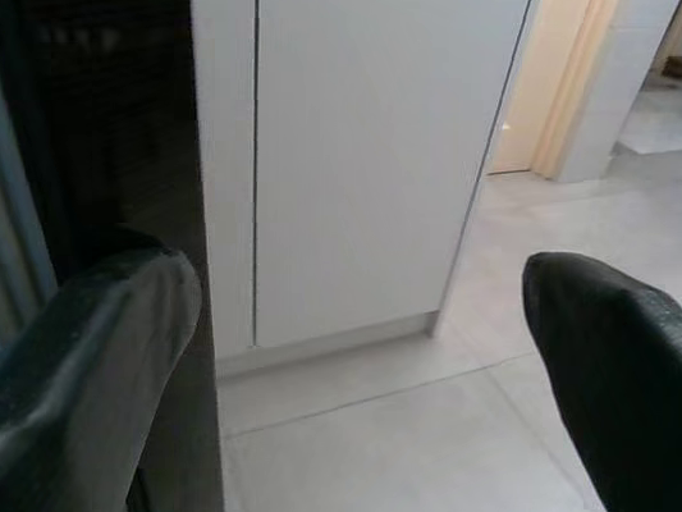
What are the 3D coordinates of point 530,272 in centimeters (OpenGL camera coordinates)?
(3.7, -0.3, -10.2)

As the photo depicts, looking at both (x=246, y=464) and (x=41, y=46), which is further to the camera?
(x=246, y=464)

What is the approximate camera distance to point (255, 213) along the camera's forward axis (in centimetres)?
78.6

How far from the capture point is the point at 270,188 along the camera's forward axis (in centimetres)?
76.9

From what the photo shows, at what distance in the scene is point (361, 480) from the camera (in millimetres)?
882

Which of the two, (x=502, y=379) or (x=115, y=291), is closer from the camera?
(x=115, y=291)

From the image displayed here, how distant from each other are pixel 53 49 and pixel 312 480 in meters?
0.901

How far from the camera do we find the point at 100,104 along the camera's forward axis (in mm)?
82

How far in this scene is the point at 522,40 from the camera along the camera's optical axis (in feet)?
2.515

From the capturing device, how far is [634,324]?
71 millimetres

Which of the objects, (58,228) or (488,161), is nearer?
(58,228)

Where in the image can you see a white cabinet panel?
(375, 129)

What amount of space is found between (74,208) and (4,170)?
12 millimetres

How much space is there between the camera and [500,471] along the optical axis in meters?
0.909

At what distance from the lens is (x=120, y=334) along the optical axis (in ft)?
0.228

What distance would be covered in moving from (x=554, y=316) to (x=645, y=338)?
0.023m

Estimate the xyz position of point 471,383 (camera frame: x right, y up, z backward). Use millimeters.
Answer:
(259, -252, -1039)

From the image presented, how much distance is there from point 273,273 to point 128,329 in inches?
31.56
